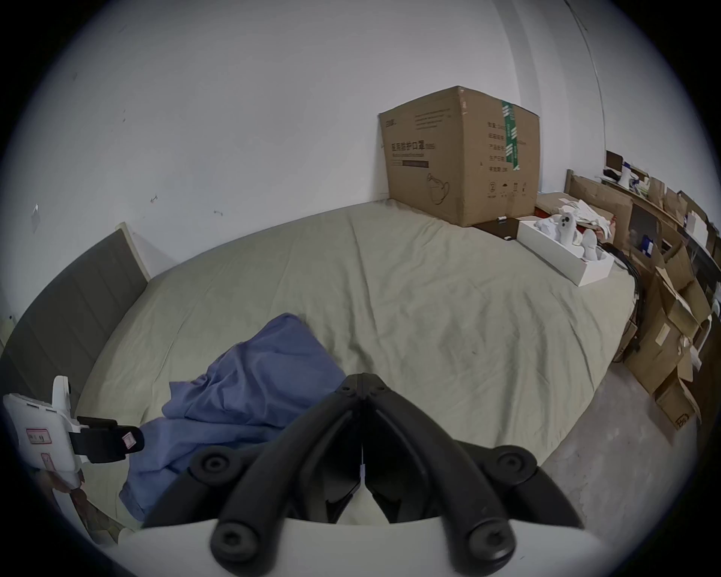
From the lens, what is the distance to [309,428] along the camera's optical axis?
0.210ft

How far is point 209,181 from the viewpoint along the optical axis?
0.779 meters

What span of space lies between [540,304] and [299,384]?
1.489 feet

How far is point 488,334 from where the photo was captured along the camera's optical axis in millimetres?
301

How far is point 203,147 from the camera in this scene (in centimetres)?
67.9

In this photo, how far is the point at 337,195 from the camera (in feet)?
3.453

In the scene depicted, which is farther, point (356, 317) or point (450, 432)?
point (356, 317)

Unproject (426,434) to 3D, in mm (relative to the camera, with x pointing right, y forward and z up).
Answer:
(23, 59, -49)

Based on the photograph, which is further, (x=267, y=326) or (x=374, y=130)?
(x=374, y=130)

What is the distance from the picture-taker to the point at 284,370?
263 millimetres

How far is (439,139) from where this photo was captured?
60.6cm

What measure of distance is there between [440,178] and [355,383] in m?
0.814

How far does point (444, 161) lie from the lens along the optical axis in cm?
63.4

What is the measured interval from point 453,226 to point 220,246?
3.449 ft

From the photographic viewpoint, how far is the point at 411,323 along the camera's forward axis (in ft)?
1.147

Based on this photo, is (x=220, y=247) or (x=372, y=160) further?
(x=372, y=160)

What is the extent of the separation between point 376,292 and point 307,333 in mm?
165

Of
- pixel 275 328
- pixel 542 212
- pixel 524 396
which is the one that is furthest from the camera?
pixel 542 212

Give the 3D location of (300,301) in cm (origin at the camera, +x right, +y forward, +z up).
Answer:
(-12.6, 44.0, -2.7)

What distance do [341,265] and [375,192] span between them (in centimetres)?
75.8

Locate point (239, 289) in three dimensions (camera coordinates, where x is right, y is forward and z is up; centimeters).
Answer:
(-33.1, 52.5, -0.1)

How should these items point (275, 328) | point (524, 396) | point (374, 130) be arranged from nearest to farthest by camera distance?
point (524, 396), point (275, 328), point (374, 130)

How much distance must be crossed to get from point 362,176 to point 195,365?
1.097 meters
